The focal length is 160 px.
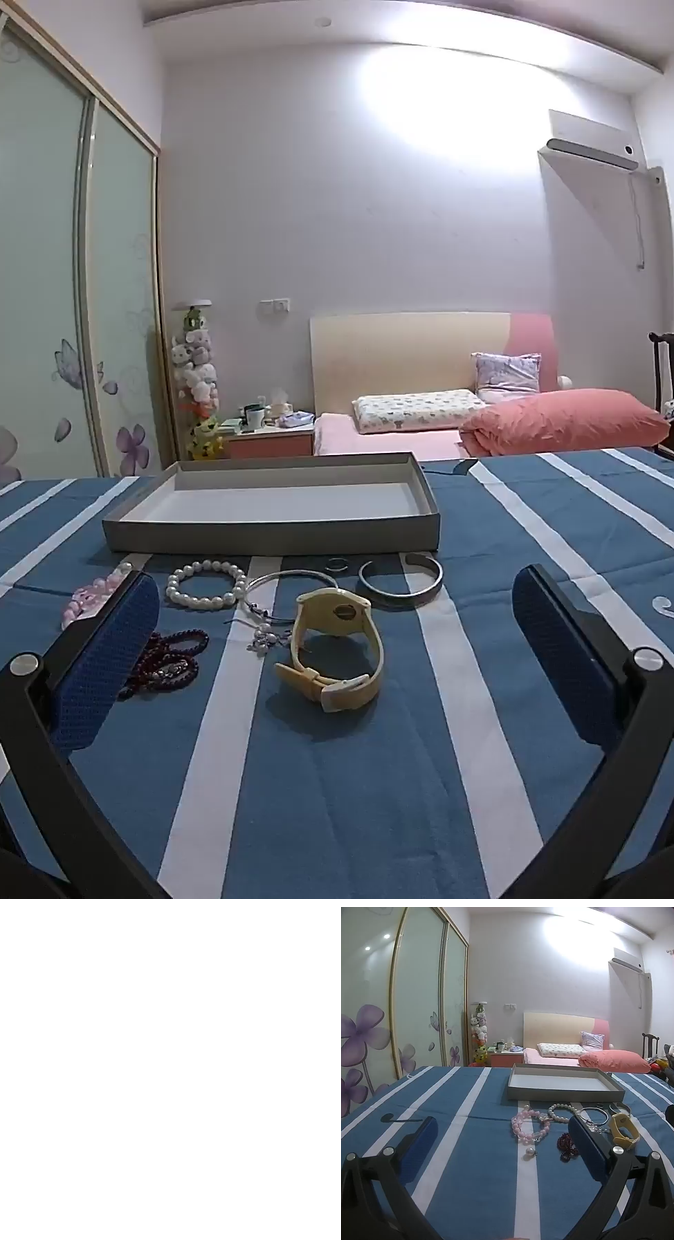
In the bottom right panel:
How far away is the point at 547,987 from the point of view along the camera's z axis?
2.117m

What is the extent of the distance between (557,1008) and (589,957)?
3.932ft

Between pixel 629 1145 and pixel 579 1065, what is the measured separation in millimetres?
1619

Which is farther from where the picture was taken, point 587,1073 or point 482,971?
point 482,971

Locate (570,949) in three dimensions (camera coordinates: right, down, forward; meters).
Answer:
(1.053, -2.048, 1.855)

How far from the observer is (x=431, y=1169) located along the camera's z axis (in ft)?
0.579

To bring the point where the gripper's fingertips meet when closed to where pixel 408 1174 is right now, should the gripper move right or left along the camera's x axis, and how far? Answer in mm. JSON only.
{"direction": "left", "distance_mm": 47}

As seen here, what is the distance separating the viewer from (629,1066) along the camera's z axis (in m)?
1.145

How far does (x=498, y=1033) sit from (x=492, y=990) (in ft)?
2.265

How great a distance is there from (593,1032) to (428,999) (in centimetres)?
233.0

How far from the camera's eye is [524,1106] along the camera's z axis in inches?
14.06

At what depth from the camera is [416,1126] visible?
267 mm

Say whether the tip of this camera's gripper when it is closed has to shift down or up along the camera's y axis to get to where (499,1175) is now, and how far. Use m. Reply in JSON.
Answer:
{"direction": "down", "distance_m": 0.103}

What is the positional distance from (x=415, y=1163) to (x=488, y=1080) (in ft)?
1.432

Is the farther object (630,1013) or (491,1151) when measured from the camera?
(630,1013)

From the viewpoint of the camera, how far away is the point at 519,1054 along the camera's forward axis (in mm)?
2113

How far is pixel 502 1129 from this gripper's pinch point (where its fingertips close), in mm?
163

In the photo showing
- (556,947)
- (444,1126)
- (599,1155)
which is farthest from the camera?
(556,947)

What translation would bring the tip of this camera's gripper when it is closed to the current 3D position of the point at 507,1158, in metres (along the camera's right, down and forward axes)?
(0.003, 0.092, 0.082)

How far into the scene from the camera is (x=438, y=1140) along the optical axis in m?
0.237

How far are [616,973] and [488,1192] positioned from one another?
3.300 m

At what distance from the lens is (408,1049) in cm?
101.3

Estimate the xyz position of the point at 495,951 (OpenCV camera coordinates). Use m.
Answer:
(-0.173, -1.934, 1.953)

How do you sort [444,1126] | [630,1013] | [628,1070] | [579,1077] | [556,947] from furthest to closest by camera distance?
[630,1013]
[556,947]
[628,1070]
[579,1077]
[444,1126]

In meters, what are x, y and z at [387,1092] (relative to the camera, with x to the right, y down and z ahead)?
(-0.377, 0.059, 0.391)

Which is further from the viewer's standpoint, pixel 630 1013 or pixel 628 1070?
pixel 630 1013

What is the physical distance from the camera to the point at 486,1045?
7.842ft
